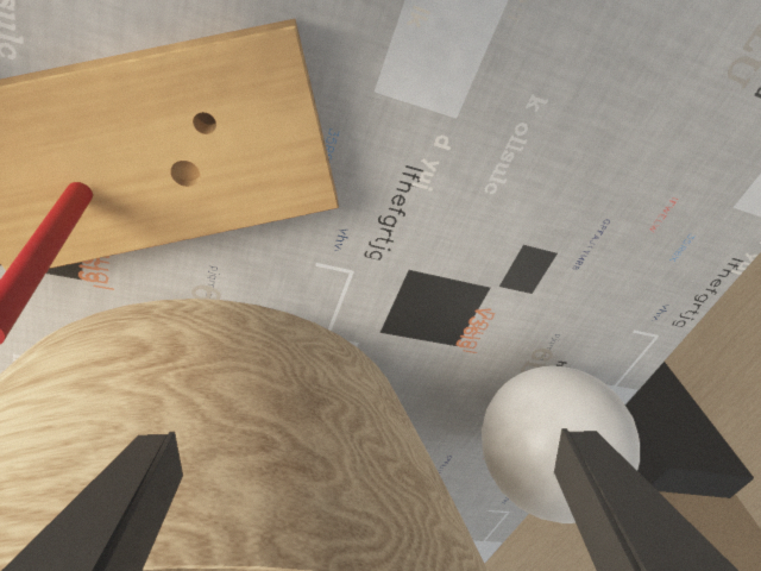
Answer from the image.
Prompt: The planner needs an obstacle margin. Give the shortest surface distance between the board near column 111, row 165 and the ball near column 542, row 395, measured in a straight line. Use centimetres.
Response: 11.3

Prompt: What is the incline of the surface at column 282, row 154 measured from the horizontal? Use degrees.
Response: 0

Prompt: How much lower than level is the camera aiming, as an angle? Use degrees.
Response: 52

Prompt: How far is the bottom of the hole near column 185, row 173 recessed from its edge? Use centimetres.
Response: 0.4

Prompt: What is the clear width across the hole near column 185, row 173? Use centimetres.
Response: 0.9

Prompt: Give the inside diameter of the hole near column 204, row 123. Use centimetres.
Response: 0.7

